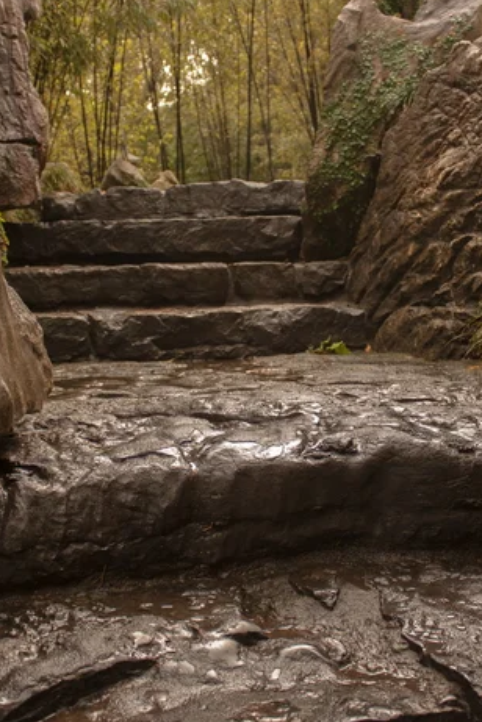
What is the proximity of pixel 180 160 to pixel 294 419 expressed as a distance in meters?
8.57

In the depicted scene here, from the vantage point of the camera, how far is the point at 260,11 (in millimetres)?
9170

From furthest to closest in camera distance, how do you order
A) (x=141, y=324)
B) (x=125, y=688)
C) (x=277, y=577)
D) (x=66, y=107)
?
(x=66, y=107) → (x=141, y=324) → (x=277, y=577) → (x=125, y=688)

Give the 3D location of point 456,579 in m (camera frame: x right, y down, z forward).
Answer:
(0.65, 0.66, 2.27)

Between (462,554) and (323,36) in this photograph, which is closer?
(462,554)

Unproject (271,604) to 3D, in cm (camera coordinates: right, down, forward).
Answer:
(9, 68, 210)

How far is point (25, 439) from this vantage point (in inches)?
93.8

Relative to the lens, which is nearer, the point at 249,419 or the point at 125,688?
the point at 125,688

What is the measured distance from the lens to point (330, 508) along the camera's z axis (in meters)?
2.37

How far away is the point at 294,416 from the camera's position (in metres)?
2.68

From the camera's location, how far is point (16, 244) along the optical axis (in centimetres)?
544

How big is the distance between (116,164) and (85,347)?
178 inches

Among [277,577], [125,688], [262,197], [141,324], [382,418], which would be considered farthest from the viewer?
[262,197]

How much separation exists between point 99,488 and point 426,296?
279 cm

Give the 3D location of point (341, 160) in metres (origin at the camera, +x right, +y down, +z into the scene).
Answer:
(0.70, -1.40, 5.21)

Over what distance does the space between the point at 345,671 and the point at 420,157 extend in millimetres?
3573

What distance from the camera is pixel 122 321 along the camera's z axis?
455 cm

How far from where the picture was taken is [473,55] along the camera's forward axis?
4482mm

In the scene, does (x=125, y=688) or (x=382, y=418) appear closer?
(x=125, y=688)

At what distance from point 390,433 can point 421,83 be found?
3.12 meters

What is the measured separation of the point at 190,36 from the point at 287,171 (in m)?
3.38

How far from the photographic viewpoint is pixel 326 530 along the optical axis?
2.36 metres

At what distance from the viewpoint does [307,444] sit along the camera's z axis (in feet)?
8.07
